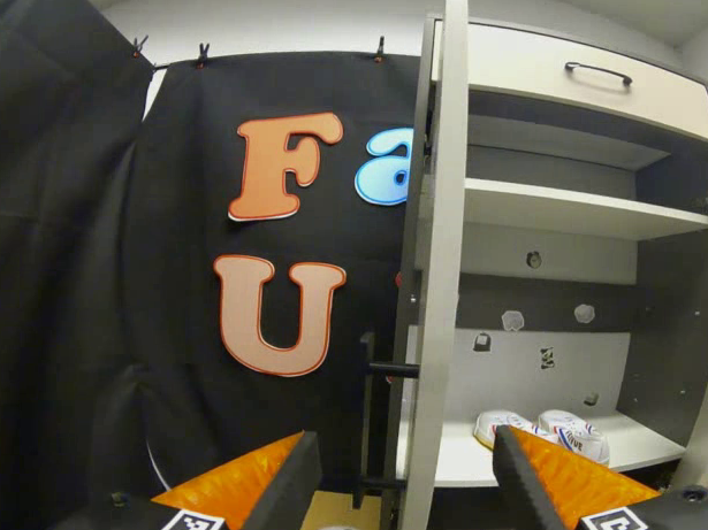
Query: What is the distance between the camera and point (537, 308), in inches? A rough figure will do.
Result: About 25in
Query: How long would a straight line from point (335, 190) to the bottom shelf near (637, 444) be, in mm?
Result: About 857mm
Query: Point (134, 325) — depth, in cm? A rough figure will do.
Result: About 74cm
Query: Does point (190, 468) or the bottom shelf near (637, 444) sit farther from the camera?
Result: Point (190, 468)
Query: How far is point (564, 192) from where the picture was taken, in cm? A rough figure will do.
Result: About 42cm
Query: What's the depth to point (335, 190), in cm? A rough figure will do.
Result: About 81cm
